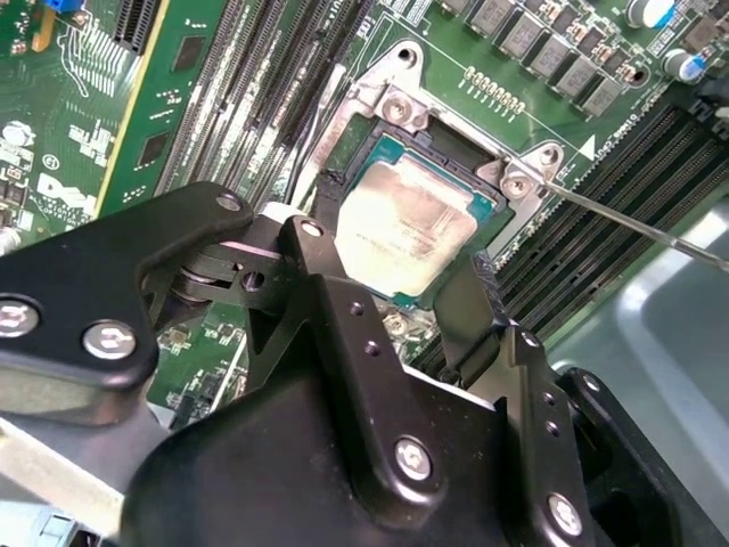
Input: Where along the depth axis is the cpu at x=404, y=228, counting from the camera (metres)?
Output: About 0.152 metres.
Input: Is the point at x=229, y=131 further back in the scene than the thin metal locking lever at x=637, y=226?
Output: Yes
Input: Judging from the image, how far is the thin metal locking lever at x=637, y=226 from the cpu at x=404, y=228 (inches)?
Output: I get 2.7 inches.
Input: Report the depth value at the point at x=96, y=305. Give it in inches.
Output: About 2.5 inches from the camera.
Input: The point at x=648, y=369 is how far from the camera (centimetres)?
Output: 15.5 centimetres or so.
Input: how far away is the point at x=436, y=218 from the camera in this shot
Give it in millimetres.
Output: Maybe 151 millimetres.
